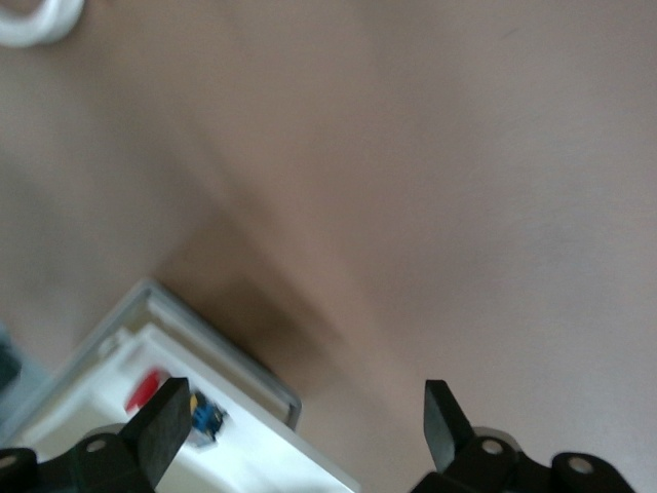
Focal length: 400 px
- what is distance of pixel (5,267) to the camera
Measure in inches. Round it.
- 23 in.
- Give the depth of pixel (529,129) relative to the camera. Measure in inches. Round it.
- 11 in.
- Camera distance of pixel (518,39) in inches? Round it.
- 10 in.
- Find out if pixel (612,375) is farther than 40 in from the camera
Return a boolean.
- False
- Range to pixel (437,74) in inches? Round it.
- 11 in.
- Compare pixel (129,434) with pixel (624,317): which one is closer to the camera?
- Pixel (129,434).
